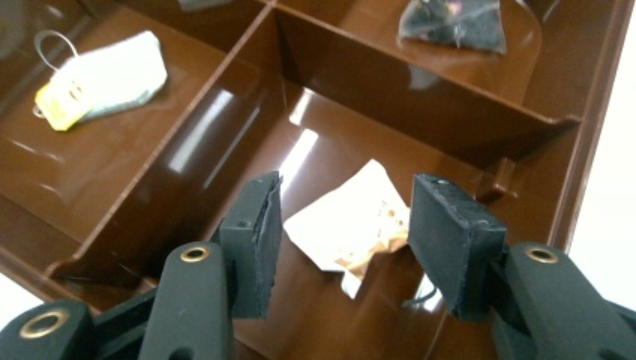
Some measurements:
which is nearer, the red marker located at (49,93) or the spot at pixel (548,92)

No red marker in this image

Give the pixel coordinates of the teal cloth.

Not visible

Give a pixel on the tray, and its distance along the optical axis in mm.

(576,180), 99 millimeters

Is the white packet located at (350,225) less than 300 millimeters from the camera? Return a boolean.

True

